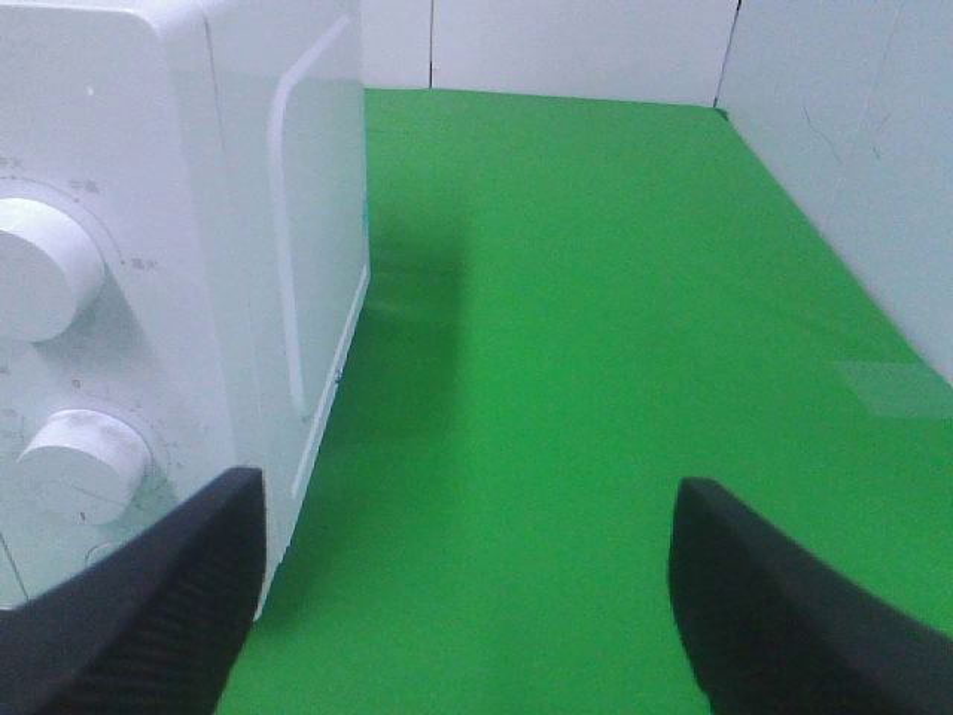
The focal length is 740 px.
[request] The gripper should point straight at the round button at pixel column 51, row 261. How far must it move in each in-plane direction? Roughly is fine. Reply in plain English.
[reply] Translate 4 in to the left and 1 in up.
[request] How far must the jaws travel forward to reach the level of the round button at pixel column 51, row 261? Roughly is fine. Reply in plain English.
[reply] About 4 in.
